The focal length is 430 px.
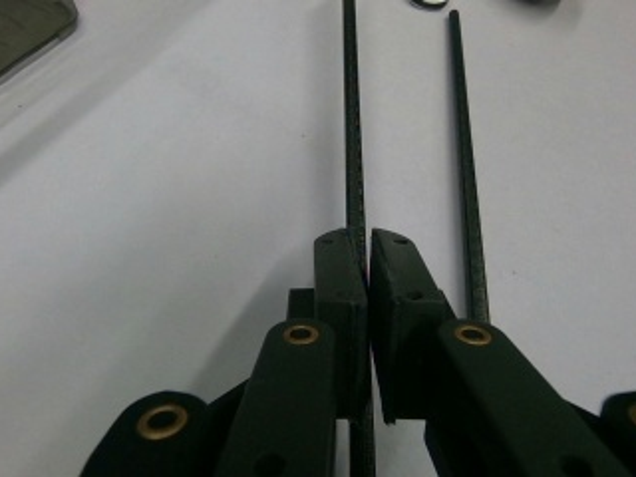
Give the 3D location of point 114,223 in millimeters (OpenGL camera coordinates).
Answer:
(-60, 4, -127)

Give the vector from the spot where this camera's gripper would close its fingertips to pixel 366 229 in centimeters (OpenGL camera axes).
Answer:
(0.4, 1.0, -1.4)

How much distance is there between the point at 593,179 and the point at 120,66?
175 millimetres

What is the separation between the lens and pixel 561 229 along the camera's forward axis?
0.141 metres

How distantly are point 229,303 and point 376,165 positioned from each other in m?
0.067

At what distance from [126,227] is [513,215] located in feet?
0.400

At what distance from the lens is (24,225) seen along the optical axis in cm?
12.4

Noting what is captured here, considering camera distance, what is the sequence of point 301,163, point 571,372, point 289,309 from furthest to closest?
point 301,163, point 571,372, point 289,309

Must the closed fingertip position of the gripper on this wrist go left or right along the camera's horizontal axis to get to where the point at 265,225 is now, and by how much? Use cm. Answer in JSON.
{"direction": "left", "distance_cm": 2.7}

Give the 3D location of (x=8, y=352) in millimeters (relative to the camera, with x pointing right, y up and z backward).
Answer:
(-77, -29, -108)

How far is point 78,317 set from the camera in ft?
0.373

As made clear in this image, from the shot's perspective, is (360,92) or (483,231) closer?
(483,231)

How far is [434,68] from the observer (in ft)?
0.560

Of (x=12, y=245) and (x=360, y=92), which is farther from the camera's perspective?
(x=360, y=92)

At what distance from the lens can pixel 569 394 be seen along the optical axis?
0.382 feet

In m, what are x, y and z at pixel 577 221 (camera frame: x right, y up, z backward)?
(0.087, 0.006, -0.143)

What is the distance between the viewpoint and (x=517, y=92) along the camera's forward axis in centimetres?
16.9

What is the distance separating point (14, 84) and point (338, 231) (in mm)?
128

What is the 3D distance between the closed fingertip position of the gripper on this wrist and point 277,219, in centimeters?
3.3

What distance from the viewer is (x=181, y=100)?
0.151 meters

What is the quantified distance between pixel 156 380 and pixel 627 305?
138 millimetres

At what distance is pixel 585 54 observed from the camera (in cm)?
18.4

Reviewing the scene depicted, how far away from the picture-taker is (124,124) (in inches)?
5.67

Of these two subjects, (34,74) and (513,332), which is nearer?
(513,332)

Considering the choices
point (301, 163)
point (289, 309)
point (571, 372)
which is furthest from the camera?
point (301, 163)

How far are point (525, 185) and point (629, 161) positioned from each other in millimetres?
46

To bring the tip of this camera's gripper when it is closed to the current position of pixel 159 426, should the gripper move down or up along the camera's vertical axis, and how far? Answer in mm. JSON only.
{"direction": "down", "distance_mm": 17}
